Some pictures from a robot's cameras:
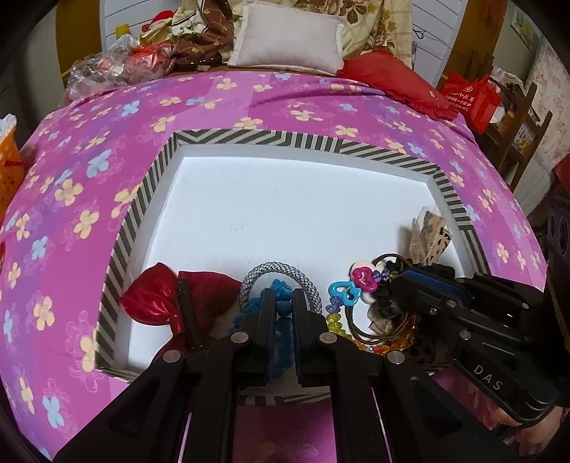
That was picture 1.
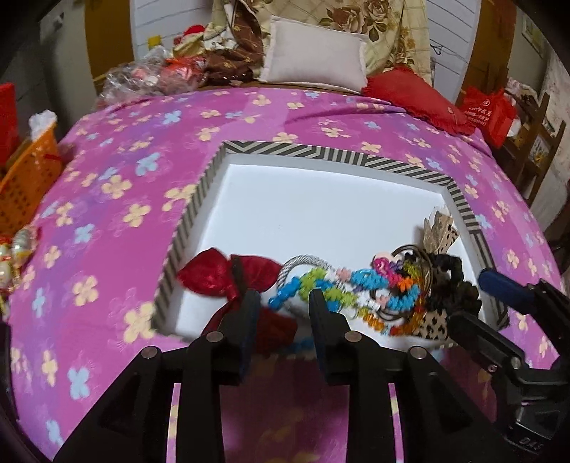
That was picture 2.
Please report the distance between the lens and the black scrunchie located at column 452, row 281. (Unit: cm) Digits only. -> 14.8
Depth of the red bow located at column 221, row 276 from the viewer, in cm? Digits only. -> 15.4
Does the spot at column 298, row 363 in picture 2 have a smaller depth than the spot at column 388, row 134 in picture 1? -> yes
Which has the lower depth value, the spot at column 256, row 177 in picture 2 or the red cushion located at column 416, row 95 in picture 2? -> spot at column 256, row 177 in picture 2
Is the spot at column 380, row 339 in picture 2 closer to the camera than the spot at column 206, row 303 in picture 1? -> no
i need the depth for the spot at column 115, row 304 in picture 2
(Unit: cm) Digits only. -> 15.4
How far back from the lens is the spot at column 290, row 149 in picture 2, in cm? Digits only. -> 24.8
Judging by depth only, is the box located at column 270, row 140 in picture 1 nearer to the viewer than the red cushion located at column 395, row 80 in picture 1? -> yes
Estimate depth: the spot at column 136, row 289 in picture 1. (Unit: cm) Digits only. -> 11.6
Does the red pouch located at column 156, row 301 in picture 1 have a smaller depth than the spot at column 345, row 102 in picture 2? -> yes
